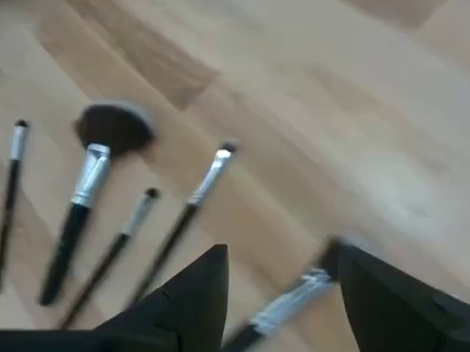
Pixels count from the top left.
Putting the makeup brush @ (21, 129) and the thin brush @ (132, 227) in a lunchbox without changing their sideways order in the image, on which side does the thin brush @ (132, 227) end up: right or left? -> right
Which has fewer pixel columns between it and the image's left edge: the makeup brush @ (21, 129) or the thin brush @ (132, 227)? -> the makeup brush
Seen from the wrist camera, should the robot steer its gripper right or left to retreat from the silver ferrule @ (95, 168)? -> right
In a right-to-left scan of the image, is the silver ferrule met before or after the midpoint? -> after
